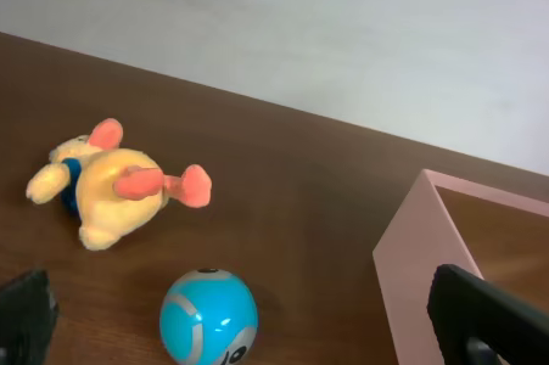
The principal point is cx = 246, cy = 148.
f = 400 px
Input: Relative to the gripper's fingertips, what are the x, y and z of the yellow plush toy? Camera axes x right, y up, z backward; units inches.
Output: (-3.4, 0.4, -6.3)
Input: If the camera's axes are x right, y up, z backward, what are the coordinates of the blue ball relative to the camera, in inches?
Output: (-0.8, -3.5, -8.5)
